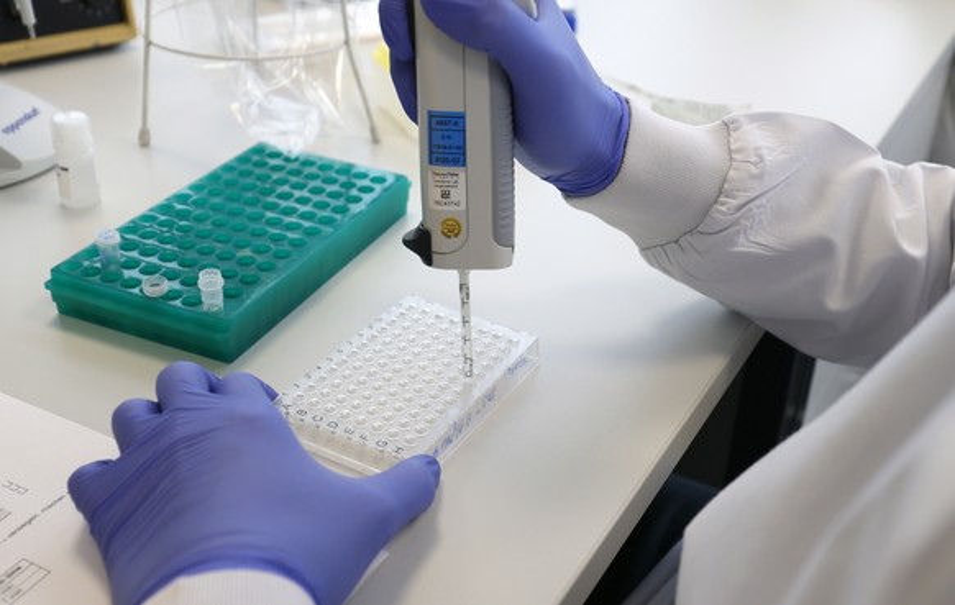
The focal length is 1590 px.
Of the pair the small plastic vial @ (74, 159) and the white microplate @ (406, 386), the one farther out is the small plastic vial.
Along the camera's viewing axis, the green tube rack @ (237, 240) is 1006 millimetres out.
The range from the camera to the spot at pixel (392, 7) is 846 millimetres.
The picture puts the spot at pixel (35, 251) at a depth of 1047 millimetres.
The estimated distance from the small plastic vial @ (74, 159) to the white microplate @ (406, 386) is 313 millimetres.
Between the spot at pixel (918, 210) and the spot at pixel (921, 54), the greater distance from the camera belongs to the spot at pixel (921, 54).
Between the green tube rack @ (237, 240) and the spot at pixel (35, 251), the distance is 145 millimetres.
